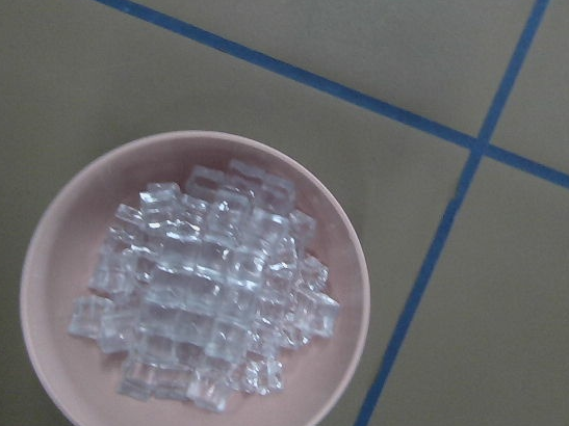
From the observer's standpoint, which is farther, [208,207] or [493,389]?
[493,389]

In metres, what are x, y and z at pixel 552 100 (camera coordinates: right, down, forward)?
(0.206, -0.087, 0.372)

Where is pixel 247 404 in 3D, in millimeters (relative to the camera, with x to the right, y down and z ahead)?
(-26, 131, 332)

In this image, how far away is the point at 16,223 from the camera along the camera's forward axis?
367 millimetres

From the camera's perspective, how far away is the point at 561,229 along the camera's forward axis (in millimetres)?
379

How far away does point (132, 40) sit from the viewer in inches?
14.23

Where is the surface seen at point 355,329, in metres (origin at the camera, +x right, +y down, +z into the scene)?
(0.042, 0.070, 0.292)

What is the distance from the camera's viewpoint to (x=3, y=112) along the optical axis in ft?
1.189

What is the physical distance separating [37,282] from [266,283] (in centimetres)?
14.0

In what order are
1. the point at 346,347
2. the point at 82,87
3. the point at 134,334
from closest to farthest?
the point at 346,347 → the point at 134,334 → the point at 82,87

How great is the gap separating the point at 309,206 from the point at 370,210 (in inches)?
3.01

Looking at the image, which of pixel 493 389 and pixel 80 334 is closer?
pixel 80 334

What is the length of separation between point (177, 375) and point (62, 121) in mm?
209

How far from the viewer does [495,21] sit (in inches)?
14.46

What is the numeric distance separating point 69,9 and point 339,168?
9.43 inches

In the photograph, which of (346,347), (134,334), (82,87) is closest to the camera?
(346,347)

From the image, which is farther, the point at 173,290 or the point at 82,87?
the point at 82,87

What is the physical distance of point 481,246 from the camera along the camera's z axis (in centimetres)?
37.8

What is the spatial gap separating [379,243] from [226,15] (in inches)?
8.31

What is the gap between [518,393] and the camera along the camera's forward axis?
38.6cm

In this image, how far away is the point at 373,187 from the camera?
0.373m

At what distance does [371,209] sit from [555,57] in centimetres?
18.2

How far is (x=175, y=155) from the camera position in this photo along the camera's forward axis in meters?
0.297
